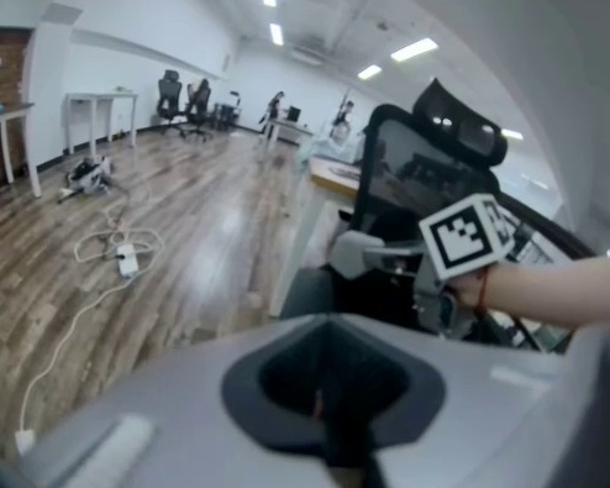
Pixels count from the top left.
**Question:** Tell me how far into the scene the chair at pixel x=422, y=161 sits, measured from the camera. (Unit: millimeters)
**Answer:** It's roughly 413 mm from the lens.

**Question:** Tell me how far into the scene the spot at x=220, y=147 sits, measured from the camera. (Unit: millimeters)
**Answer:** It's roughly 2996 mm from the lens.

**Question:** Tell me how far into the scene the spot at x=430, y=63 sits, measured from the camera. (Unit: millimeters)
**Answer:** It's roughly 2203 mm from the lens.

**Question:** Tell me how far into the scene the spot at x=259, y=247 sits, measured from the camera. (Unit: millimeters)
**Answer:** It's roughly 1320 mm from the lens.

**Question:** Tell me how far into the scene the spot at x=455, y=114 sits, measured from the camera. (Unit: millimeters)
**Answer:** It's roughly 352 mm from the lens.

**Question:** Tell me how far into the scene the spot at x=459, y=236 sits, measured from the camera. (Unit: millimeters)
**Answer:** It's roughly 142 mm from the lens.

